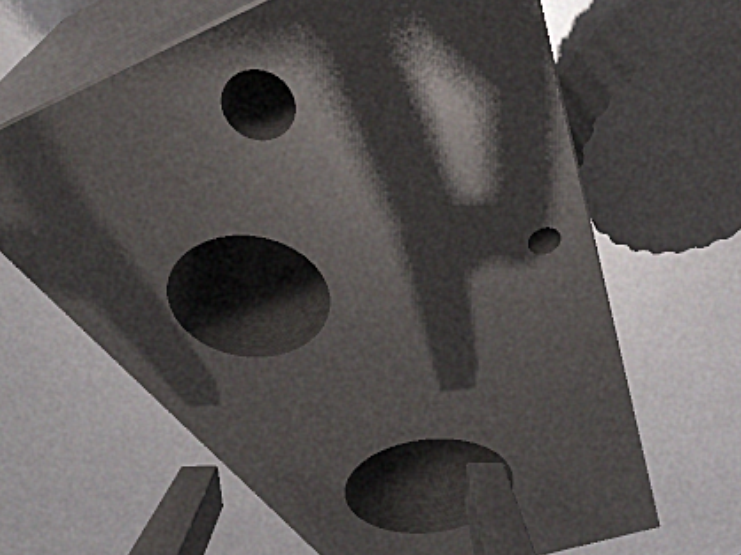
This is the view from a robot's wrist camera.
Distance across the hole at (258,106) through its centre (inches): 0.4 inches
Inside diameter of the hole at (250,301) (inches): 1.1 inches
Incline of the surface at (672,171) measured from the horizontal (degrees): 0 deg
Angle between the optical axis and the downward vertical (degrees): 38 deg
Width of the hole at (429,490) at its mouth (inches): 1.7 inches
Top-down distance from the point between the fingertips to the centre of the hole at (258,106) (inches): 2.6 inches
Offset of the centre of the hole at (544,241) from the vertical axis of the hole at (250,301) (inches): 2.1 inches
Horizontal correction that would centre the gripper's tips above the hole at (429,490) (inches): 1.6 inches
